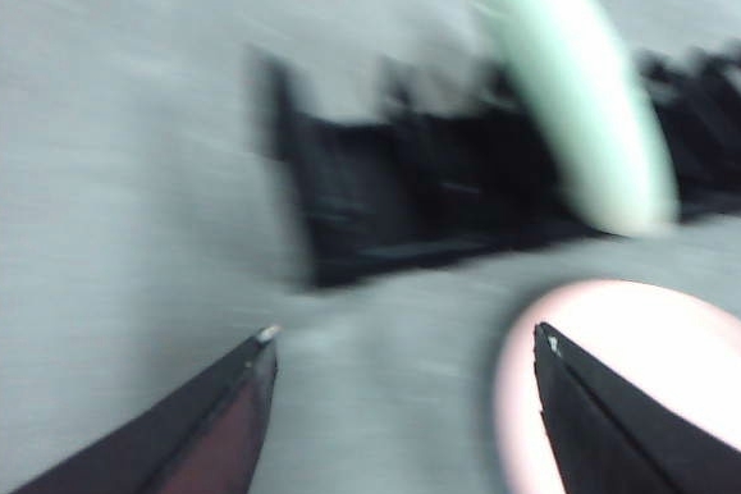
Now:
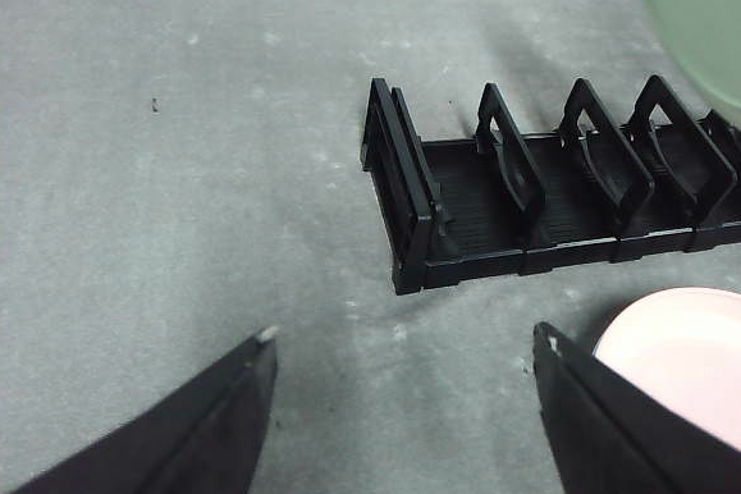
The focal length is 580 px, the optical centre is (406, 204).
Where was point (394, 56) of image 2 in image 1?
[286, 20]
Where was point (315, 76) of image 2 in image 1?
[193, 42]
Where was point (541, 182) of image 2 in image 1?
[460, 171]
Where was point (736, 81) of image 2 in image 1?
moved
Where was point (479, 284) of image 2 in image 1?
[392, 283]
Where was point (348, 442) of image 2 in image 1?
hidden
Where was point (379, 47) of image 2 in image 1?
[269, 10]
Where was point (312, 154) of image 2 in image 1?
[193, 137]
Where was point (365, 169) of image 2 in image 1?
[257, 154]
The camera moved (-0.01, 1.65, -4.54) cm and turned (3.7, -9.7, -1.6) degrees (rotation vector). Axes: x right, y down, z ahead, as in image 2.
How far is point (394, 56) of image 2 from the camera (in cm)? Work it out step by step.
In image 1: (286, 20)
Lens distortion: small
With the camera's turn undone = (286, 20) rotated by (-3.7, 9.7, 1.6) degrees = (392, 62)
Parallax in y = 62 - 56 = 6 px, too small to triangulate
Depth ≈ 52.1 cm
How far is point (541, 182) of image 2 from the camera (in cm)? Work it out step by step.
In image 1: (460, 171)
Lens distortion: small
With the camera's turn undone = (460, 171) rotated by (-3.7, 9.7, 1.6) degrees = (562, 211)
Parallax in y = 211 - 182 = 29 px
Pixels from centre = 211 - 204 = 7 px
Depth = (focal length · move down - pixels from centre · move ahead) / parallax = (580 · 1.65 - 7 · (-4.54)) / 29 = (957 - (-31.78)) / 29 = 988.78 / 29 = 34.1 cm
